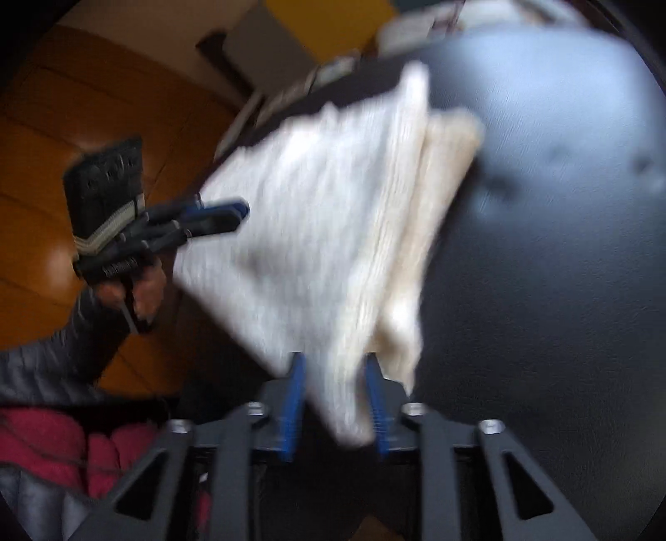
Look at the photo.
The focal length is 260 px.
In this picture, how far from the camera is point (478,128)? Give it in inches. Reply in plain English.
Answer:
The scene depth at point (478,128) is 6.1 inches.
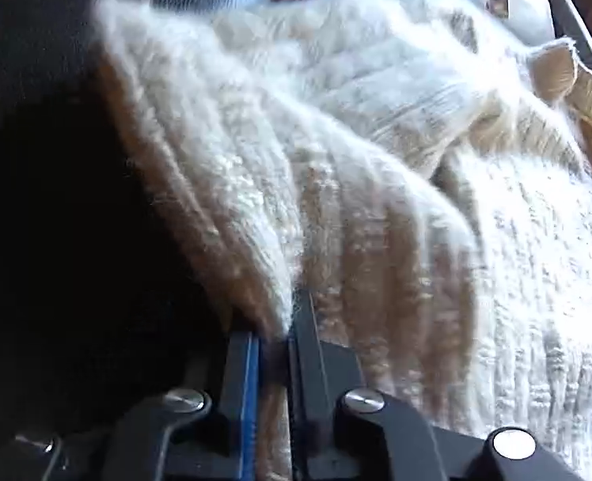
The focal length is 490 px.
In this picture, how far from the camera is point (320,142)? Give it in inches. Reply in plain English.
Answer:
The scene depth at point (320,142) is 5.7 inches.
